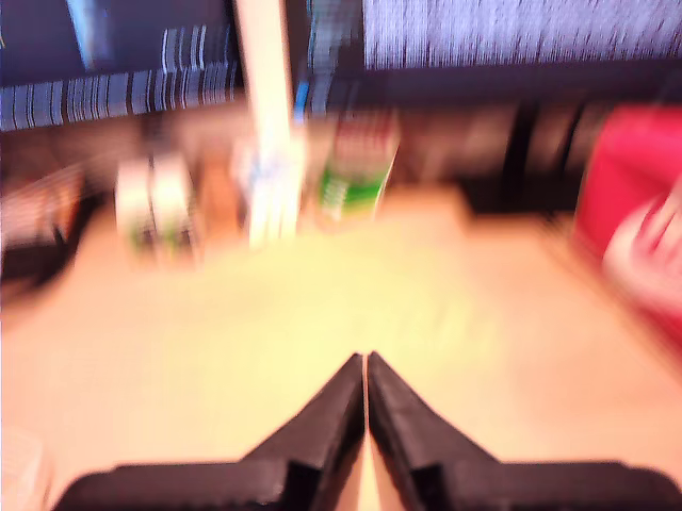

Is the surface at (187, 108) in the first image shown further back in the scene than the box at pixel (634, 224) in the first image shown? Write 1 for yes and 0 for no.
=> 1
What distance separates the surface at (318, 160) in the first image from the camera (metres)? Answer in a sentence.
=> I'd say 0.609 metres.
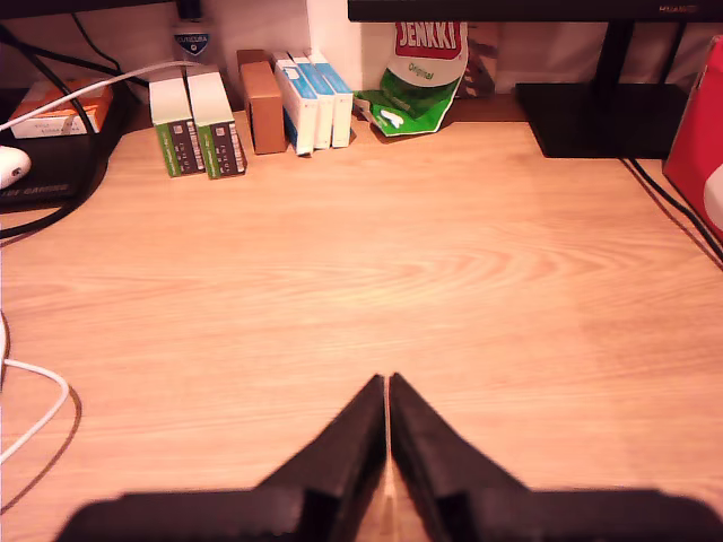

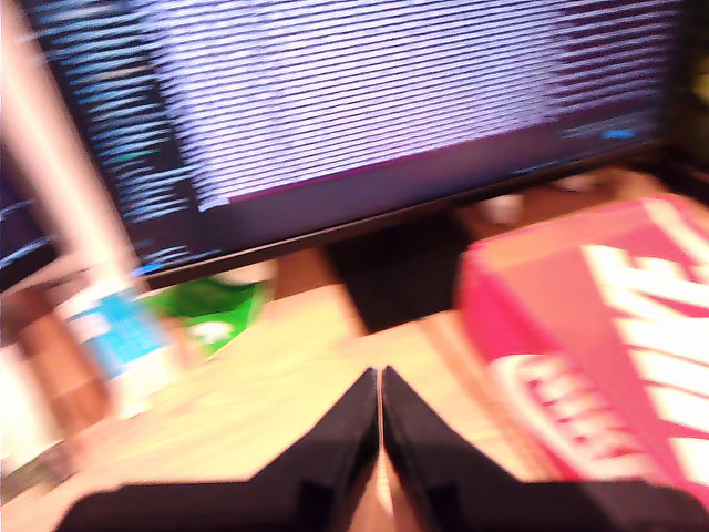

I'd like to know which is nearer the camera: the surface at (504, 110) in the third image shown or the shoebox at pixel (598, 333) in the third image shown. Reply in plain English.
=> Going with the shoebox at pixel (598, 333) in the third image shown.
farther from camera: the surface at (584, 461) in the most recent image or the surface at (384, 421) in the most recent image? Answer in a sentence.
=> I think the surface at (584, 461) in the most recent image.
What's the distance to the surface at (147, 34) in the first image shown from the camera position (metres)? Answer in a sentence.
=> The surface at (147, 34) in the first image shown sits about 0.459 metres away.
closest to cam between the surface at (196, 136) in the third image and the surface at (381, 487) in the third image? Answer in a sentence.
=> It's the surface at (196, 136) in the third image.
